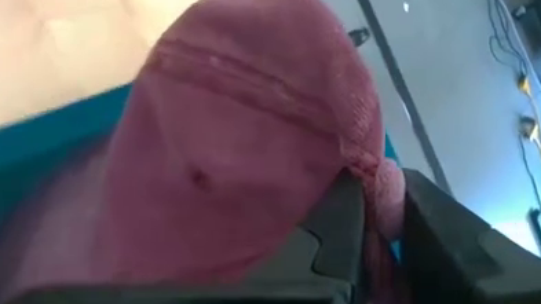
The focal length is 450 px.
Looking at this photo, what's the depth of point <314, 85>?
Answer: Somewhere near 11.3 centimeters.
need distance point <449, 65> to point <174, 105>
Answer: roughly 205.8 centimeters
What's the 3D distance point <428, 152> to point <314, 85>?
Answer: 178.9 centimeters
